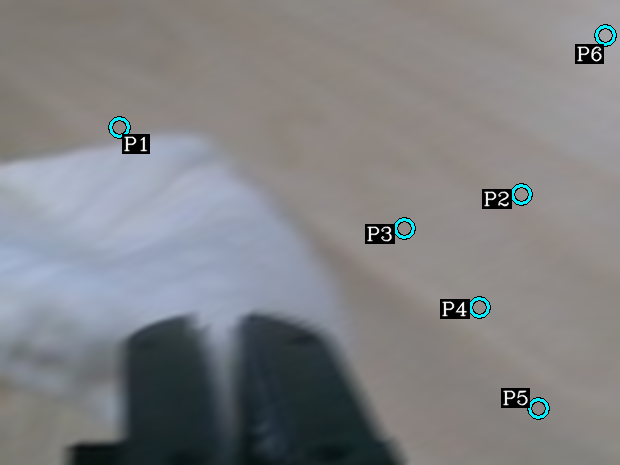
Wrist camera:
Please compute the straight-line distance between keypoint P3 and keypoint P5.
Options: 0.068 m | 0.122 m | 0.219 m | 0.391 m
0.068 m
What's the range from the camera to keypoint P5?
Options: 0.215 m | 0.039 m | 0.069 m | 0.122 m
0.215 m
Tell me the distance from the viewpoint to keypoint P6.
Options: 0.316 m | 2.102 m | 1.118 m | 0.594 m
0.316 m
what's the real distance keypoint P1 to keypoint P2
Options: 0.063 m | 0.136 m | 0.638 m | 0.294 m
0.136 m
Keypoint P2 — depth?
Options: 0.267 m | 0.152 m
0.267 m
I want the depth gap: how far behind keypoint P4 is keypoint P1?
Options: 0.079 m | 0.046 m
0.079 m
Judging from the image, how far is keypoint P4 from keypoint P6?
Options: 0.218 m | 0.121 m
0.121 m
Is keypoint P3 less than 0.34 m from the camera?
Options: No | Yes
Yes
